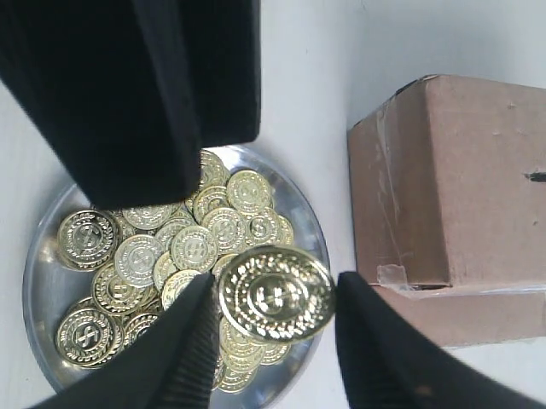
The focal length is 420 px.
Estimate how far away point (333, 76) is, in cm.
37.1
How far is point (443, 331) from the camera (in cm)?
35.5
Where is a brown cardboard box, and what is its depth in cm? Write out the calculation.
Location: (450, 206)
Edges: (447, 76), (447, 292)
Size in pixels = 292 - 76 = 216 px
Physical size ≈ 13.8 cm
Distance = focal length × physical size / size in pixels = 420 × 13.8 / 216 = 26.8 cm
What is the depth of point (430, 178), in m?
0.26
